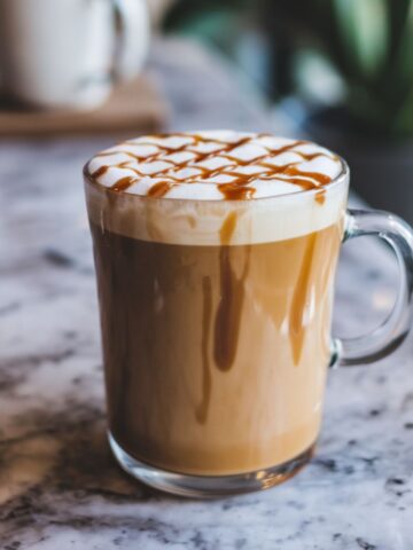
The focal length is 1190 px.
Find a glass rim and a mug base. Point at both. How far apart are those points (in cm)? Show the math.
Glass rim: pixel (255, 199), depth ≈ 35.1 cm
Mug base: pixel (209, 480), depth ≈ 38.9 cm
Difference in the image plane ≈ 9.1 cm
Depth difference = 38.9 - 35.1 = 3.8 cm
Straight-line distance = √(difference in the image plane² + depth difference²) = √(9.1² + 3.8²) = 9.9 cm
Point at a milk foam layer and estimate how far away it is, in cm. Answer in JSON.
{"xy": [209, 195], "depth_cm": 35.4}
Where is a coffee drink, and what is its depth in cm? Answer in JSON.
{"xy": [216, 296], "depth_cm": 36.3}
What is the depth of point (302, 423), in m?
0.397
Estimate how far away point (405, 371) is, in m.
0.469
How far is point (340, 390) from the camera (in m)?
0.456
